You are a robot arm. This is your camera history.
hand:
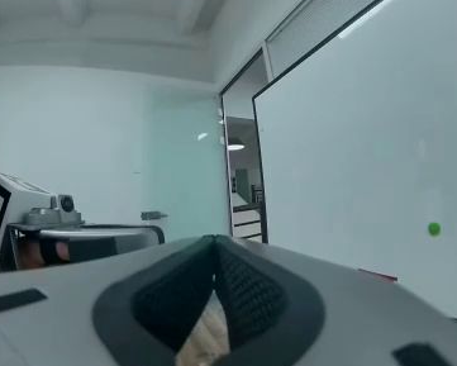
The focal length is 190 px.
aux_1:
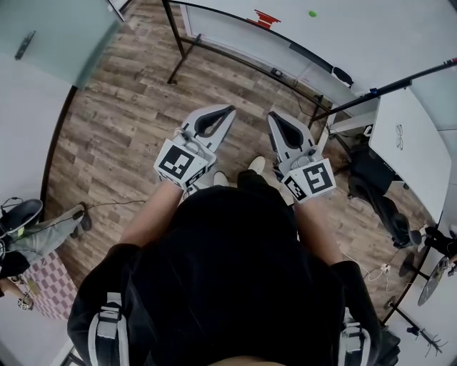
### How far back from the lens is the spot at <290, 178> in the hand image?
31.6 inches

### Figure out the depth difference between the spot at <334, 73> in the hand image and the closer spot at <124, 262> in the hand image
18.3 inches

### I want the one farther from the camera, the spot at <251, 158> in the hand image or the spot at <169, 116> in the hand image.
The spot at <251, 158> in the hand image

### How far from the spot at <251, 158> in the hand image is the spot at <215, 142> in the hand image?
21.8 inches

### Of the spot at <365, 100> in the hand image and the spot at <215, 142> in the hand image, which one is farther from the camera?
The spot at <215, 142> in the hand image

